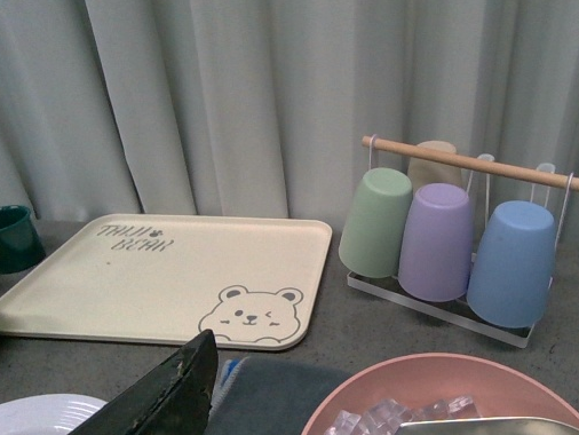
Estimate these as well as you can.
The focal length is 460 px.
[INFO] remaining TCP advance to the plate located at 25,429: 0.174 metres.
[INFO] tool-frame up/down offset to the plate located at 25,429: Down by 0.263 metres.
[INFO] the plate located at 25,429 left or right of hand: Left.
